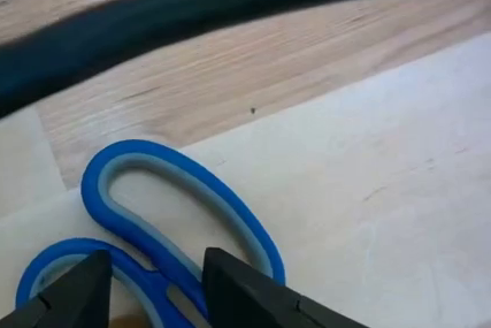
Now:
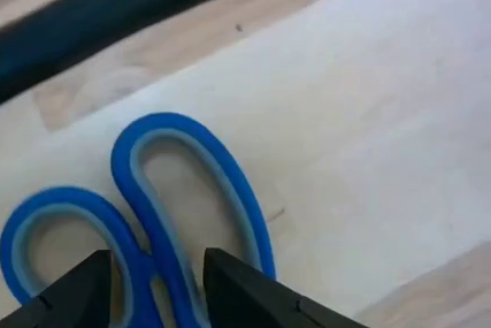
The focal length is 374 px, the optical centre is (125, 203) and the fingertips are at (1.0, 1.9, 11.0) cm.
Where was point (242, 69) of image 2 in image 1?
[253, 148]
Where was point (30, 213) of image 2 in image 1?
[47, 264]
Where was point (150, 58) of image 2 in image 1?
[169, 128]
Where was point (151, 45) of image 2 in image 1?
[170, 116]
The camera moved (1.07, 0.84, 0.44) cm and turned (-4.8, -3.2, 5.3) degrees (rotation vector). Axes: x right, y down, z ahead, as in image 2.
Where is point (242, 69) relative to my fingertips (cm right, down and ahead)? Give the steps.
Same point in image 1: (253, 148)
Lens distortion: small
Without the rotation = (253, 148) rotated by (4.8, 3.2, -5.3) degrees = (272, 101)
Parallax in y = 101 − 69 = 32 px
Pixels from centre = 101 − 203 = -102 px
Depth = (focal length × move down − pixels from centre × move ahead) ÷ parallax = (374 × 0.84 − (-102) × 0.44) ÷ 32 = (314.16 − (-44.88)) ÷ 32 = 359.04 ÷ 32 = 11.2 cm
Right of the camera = (x − centre x) × depth ÷ focal length = (242 − 125) × 11.2 ÷ 374 = 3.5 cm
Down from the camera = (y − centre y) × depth ÷ focal length = (69 − 203) × 11.2 ÷ 374 = -4.0 cm
From the fingertips = (right, down, depth) − fingertips = (3.5, -4.0, 11.2) − (1.0, 1.9, 11.0) = (2.5, -5.9, 0.2) cm
Between the fingers? no
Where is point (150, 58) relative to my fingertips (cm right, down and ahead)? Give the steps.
Same point in image 1: (169, 128)
Lens distortion: small
Without the rotation = (169, 128) rotated by (4.8, 3.2, -5.3) degrees = (183, 89)
Parallax in x = 183 − 150 = 33 px
Pixels from centre = 183 − 125 = 58 px
Depth = (focal length × move right − pixels from centre × move ahead) ÷ parallax = (374 × 1.07 − 58 × 0.44) ÷ 33 = (400.18 − 25.52) ÷ 33 = 374.66 ÷ 33 = 11.4 cm
Right of the camera = (x − centre x) × depth ÷ focal length = (150 − 125) × 11.4 ÷ 374 = 0.8 cm
Down from the camera = (y − centre y) × depth ÷ focal length = (58 − 203) × 11.4 ÷ 374 = -4.4 cm
From the fingertips = (right, down, depth) − fingertips = (0.8, -4.4, 11.4) − (1.0, 1.9, 11.0) = (-0.2, -6.3, 0.4) cm
Between the fingers? no
